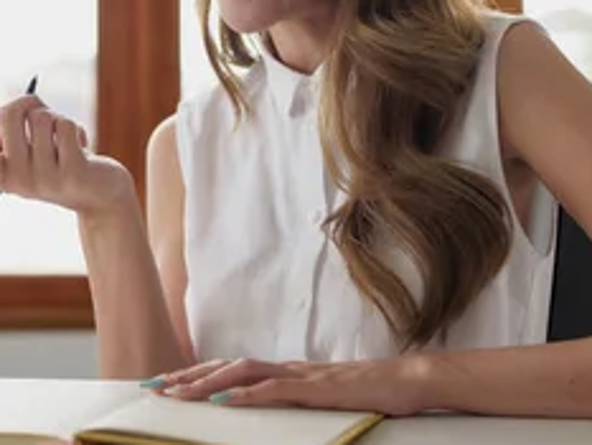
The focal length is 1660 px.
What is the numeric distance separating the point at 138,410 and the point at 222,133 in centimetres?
83

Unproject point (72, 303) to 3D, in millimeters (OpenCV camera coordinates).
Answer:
(-531, 194, 3948)

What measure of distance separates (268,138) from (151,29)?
6.88 ft

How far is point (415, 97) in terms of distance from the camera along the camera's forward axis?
66.8 inches

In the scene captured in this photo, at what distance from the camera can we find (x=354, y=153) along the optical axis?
5.50 feet

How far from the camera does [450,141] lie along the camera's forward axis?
1705 mm

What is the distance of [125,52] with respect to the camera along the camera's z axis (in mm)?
3909

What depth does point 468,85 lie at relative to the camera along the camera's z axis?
1693mm

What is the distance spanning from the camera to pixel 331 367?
4.18ft

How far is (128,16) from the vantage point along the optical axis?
3.90 metres

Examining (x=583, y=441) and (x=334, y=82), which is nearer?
(x=583, y=441)

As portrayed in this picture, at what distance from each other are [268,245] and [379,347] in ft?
0.60

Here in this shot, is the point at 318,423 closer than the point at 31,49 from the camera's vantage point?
Yes

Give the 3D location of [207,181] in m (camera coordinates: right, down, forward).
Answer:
(-0.10, -0.05, 1.90)

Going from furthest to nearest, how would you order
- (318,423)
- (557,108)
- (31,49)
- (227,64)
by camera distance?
1. (31,49)
2. (227,64)
3. (557,108)
4. (318,423)

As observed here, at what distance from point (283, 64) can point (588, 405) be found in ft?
2.28

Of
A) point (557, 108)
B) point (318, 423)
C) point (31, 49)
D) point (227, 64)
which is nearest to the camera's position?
point (318, 423)

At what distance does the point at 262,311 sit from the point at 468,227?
0.27 meters

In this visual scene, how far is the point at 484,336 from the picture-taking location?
67.1 inches

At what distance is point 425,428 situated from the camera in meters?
1.21

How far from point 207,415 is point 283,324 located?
65 centimetres

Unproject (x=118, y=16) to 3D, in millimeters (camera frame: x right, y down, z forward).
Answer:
(-420, -486, 3902)
